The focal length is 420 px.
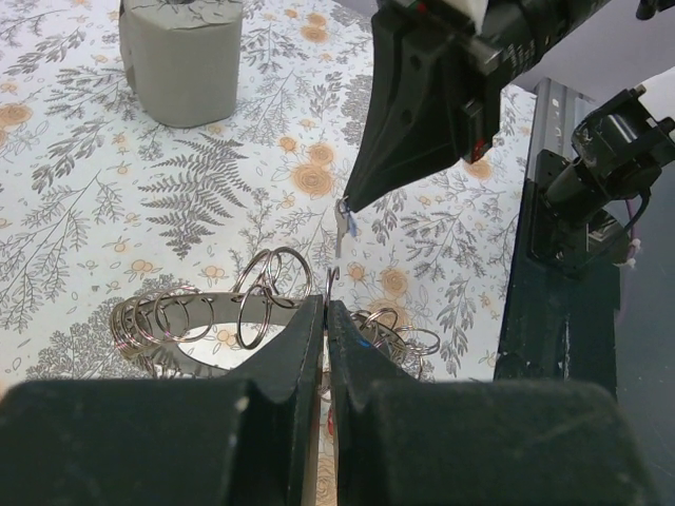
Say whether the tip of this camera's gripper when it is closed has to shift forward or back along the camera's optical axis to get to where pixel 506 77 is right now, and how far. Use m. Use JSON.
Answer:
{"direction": "forward", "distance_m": 0.077}

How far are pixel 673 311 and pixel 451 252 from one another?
27.7cm

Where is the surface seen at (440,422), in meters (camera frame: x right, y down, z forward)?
(0.009, 0.013, 0.032)

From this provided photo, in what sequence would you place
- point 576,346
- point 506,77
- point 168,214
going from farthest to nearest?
point 576,346, point 168,214, point 506,77

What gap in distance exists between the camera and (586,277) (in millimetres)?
466

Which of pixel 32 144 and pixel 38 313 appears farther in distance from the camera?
pixel 32 144

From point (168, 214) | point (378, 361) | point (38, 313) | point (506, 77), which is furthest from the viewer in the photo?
point (168, 214)

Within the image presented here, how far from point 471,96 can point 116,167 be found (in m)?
0.329

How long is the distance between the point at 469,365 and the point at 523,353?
0.063m

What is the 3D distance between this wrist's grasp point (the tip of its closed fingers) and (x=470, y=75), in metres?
0.155

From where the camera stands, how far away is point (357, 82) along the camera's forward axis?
0.556 metres

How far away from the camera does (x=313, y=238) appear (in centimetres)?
40.6

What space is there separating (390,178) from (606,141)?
276mm

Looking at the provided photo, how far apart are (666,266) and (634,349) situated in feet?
0.508

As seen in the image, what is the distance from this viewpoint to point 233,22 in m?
0.377

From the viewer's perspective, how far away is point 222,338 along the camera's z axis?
13.13 inches

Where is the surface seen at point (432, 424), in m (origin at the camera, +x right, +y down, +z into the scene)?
(0.008, 0.013, 0.033)

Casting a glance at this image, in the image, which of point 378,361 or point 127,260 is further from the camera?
point 127,260

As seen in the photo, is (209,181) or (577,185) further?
(577,185)

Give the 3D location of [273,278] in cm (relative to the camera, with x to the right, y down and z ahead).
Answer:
(-4.5, 1.8, 33.9)

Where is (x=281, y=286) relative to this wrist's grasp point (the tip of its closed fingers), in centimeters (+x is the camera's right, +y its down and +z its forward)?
(-4.2, 0.8, 22.2)

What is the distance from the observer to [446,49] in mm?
197

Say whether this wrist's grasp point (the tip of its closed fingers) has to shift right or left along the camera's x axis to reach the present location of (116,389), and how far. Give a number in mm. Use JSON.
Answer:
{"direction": "left", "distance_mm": 16}

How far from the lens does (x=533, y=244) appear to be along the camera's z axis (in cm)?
46.6

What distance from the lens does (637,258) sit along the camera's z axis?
504 mm

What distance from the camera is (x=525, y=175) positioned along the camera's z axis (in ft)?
1.770

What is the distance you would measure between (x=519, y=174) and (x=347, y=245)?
0.911ft
